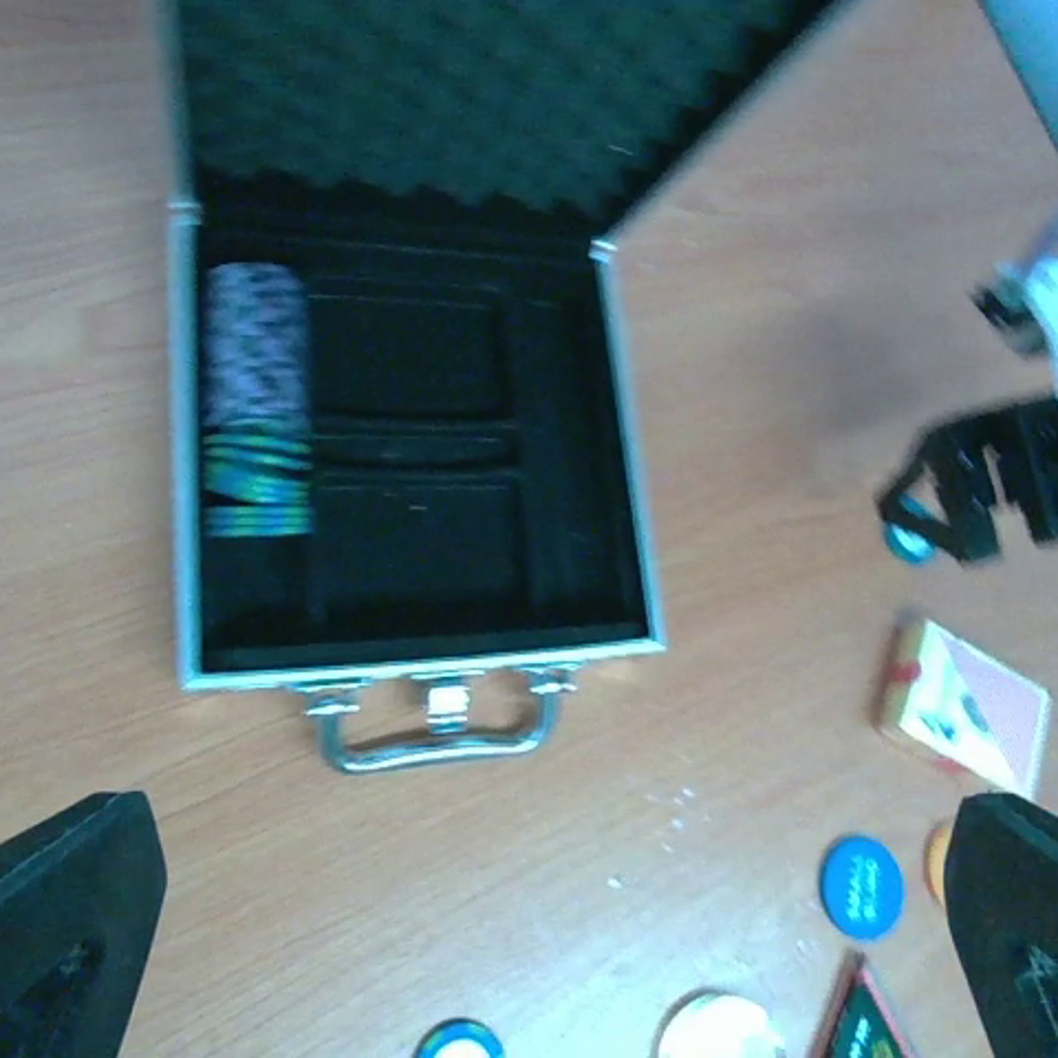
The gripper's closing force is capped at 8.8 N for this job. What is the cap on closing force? 8.8 N
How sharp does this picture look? Rather blurry and grainy
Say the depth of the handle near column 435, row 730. 37.0 centimetres
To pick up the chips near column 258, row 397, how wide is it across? 4.3 centimetres
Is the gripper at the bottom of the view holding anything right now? No, its two dark jaws are open with nothing gripped between them.
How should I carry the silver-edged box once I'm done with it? Close and latch the lid first, then lift it by its metal handle.
